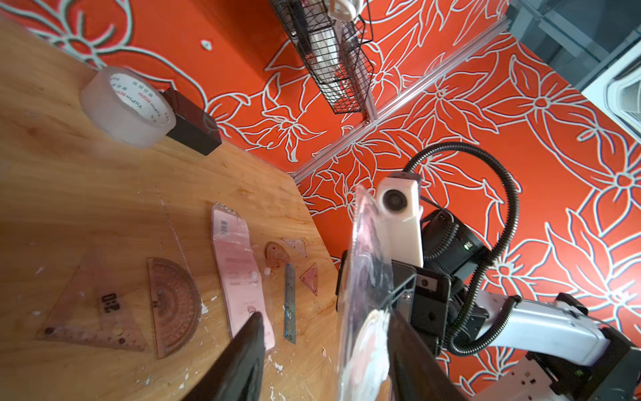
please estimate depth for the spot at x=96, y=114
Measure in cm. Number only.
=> 28.6
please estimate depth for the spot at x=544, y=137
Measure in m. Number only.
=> 0.699
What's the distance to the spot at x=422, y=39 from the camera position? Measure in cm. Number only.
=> 70.1
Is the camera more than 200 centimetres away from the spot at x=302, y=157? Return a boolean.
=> False
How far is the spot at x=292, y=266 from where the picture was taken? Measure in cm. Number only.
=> 53.0
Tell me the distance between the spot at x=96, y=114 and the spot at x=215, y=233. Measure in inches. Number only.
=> 8.1
